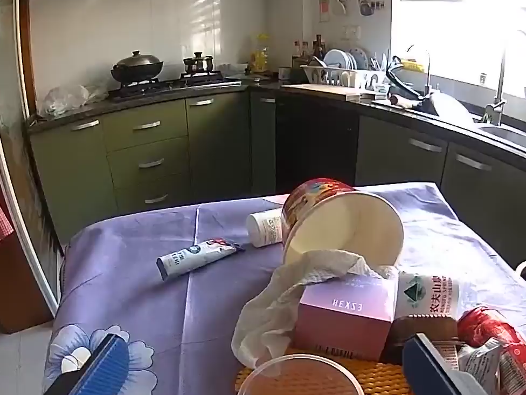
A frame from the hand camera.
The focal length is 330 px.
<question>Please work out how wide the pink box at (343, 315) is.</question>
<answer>Probably around 7.6 centimetres.</answer>
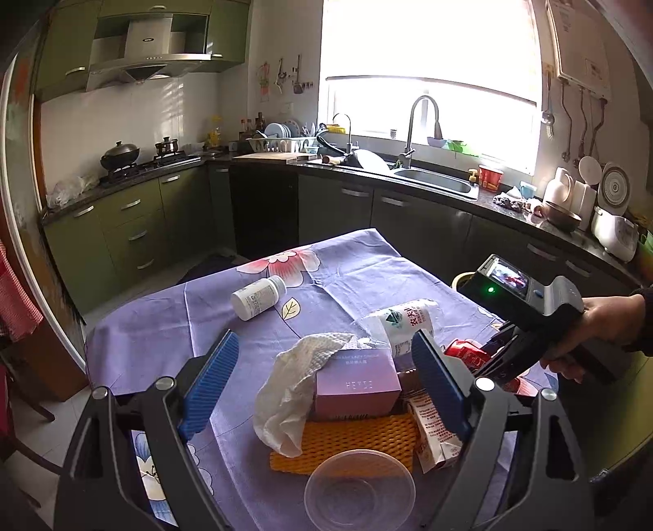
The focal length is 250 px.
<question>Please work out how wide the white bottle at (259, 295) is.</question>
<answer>Probably around 4.4 centimetres.</answer>
